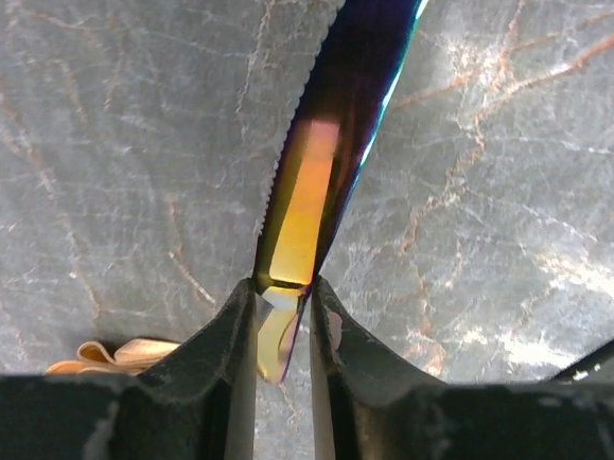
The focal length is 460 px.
Prompt: Which is at less depth: the spot at (596, 5) or the spot at (17, 64)?
Response: the spot at (596, 5)

Prompt: What's the distance to the spot at (156, 153) from the camera position? No need to be exact.
Response: 15 cm

Prompt: The spot at (492, 243) vs the spot at (227, 354): how much deeper into the scene is the first? No need to be exact.
Response: 7 cm

Prompt: nearer the camera? the spot at (161, 190) or the spot at (506, 71)
Response: the spot at (506, 71)

